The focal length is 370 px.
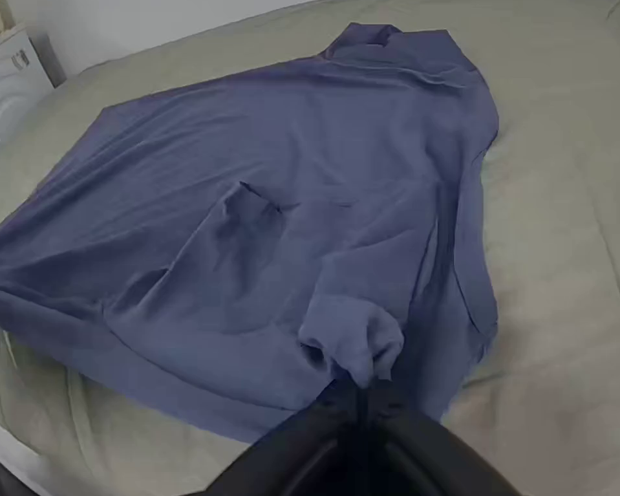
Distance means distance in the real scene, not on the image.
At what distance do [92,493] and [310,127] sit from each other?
36.2 cm

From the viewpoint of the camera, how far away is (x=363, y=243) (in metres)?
0.24

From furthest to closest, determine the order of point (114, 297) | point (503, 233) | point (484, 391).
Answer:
1. point (114, 297)
2. point (503, 233)
3. point (484, 391)

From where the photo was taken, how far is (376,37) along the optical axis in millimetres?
422

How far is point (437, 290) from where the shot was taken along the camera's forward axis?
0.672 ft

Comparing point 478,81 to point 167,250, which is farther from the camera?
point 478,81

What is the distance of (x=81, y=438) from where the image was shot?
0.22 metres

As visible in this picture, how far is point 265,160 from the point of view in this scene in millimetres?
338

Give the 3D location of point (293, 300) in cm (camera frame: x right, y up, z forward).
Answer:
(-1.1, -3.3, 23.0)

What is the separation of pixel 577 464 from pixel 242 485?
0.17m

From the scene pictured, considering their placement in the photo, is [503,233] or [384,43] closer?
[503,233]

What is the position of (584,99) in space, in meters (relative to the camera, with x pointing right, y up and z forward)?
(0.283, 0.154, 0.288)

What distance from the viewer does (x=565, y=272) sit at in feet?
0.64

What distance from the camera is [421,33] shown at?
0.41 m

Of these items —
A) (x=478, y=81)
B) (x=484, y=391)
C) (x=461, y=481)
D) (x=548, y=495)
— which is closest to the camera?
(x=461, y=481)

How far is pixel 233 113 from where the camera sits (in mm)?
419

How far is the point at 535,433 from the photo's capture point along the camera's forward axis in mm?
145

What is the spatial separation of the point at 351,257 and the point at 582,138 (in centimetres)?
24.3

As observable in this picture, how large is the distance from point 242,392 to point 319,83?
0.35m

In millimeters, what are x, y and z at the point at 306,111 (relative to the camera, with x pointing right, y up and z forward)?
(-7, 145, 377)

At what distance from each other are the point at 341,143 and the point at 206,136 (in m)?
0.17

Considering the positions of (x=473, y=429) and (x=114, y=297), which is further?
(x=114, y=297)

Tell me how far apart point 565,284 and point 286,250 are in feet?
0.61
